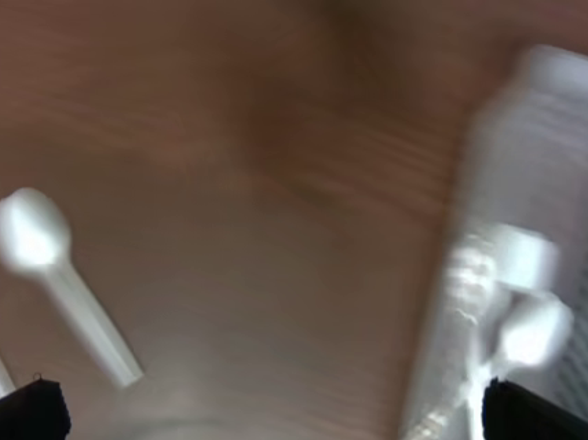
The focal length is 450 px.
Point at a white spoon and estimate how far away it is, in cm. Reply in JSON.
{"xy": [28, 224], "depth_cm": 33.3}
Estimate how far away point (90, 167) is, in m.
0.339
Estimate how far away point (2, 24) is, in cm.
34.0
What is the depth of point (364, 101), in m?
0.351
